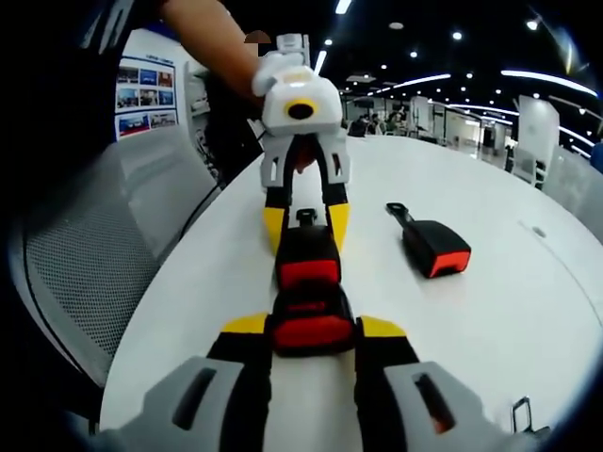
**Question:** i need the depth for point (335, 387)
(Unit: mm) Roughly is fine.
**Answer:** That's 88 mm.

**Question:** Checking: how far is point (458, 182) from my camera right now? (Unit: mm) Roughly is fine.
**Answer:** Roughly 386 mm.

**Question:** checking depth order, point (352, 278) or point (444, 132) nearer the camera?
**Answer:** Point (352, 278) is nearer.

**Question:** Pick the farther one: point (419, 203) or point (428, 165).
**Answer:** Point (428, 165) is the more distant one.

